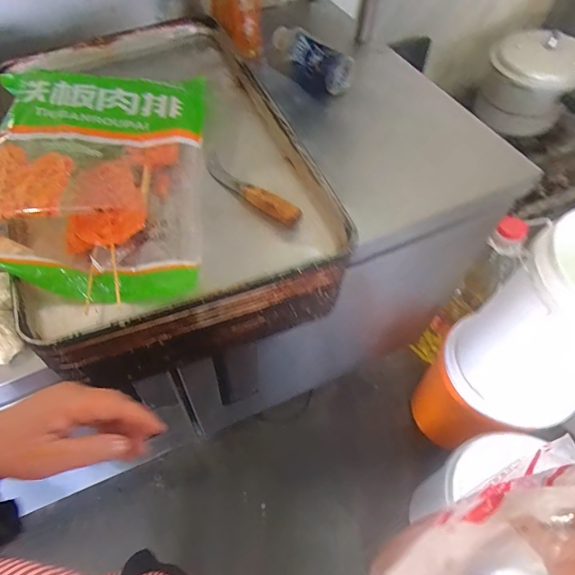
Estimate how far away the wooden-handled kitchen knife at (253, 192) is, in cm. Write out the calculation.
Opposite edges: (207, 161), (297, 223)
Physical span across the view ≈ 14.6 cm
Span in the image = √((297 − 207)² + (223 − 161)²) = 109 px
Focal length ≈ 420 px
Distance from the camera = focal length × physical span / span in the image = 420 × 14.6 / 109 = 56.3 cm
